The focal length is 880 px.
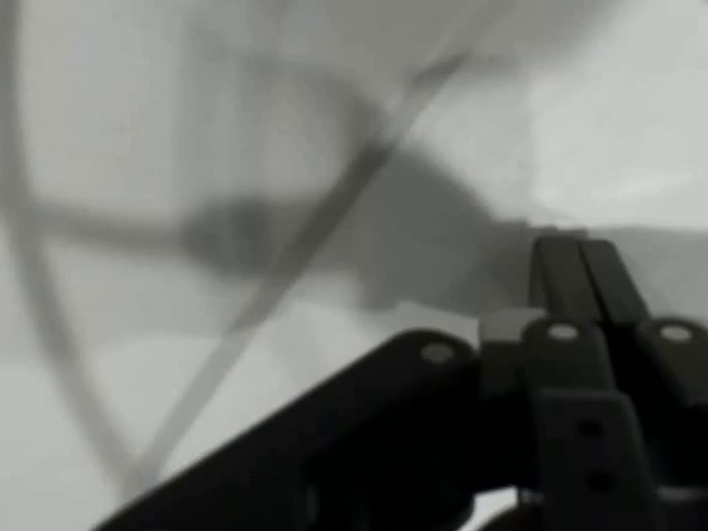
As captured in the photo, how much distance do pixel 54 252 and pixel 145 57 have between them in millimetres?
42

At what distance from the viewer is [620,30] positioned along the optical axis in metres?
0.177

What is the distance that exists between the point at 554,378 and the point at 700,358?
0.022 meters

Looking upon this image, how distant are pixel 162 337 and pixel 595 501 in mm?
115

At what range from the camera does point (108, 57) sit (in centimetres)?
17.0

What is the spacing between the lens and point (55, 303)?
18.0 centimetres

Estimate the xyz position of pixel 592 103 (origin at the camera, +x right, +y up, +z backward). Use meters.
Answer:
(0.050, 0.034, -0.179)

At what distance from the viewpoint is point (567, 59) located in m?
0.177

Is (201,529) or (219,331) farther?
(219,331)

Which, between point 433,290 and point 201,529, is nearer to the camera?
point 201,529

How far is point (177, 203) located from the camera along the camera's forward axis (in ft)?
0.582

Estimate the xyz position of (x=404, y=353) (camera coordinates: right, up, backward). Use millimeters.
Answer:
(7, -12, -121)

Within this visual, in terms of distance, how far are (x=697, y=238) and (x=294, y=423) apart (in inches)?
4.58

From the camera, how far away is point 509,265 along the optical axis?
0.185m

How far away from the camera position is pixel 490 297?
0.187 m

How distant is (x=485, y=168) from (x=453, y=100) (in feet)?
0.051

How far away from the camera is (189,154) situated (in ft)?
0.576

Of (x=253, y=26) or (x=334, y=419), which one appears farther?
(x=253, y=26)

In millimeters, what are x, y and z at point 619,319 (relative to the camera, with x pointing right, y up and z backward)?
(42, -8, -136)

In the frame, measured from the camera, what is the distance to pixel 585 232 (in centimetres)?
18.5
